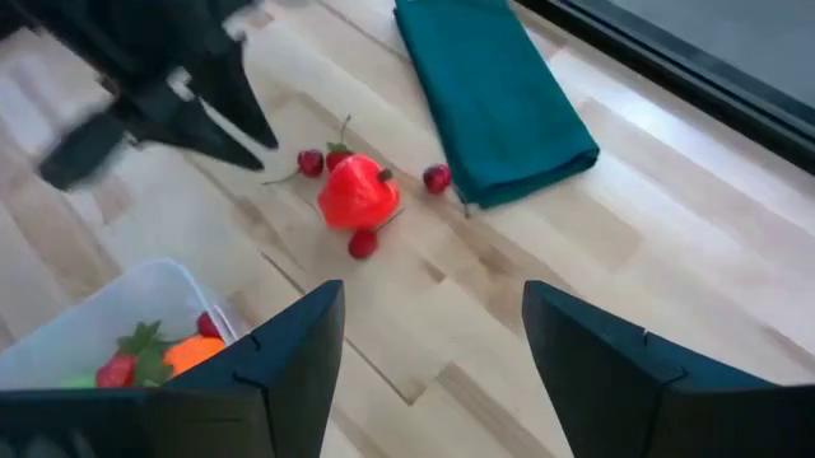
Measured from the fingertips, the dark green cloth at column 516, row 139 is 28 centimetres away.
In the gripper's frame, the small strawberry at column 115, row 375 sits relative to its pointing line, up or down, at 11 centimetres down.
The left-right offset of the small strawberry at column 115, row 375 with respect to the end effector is 19 centimetres left.
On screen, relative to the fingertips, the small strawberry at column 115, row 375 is lower.
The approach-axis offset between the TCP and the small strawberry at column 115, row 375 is 11 centimetres.
